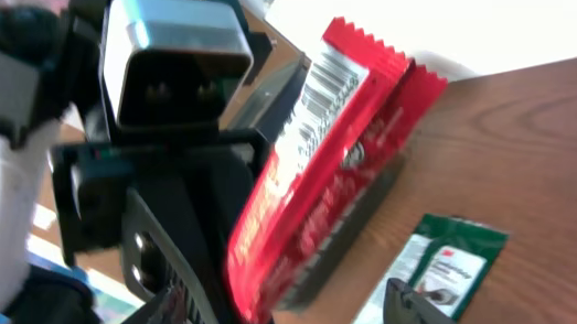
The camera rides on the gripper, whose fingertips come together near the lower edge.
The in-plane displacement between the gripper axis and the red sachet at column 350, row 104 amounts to 1.7 centimetres to the right and 5.3 centimetres up.
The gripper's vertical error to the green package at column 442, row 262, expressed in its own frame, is 20.8 centimetres down.
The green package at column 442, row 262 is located 41.3 centimetres from the end effector's fingertips.
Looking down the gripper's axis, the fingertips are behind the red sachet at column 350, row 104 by 1.0 centimetres.
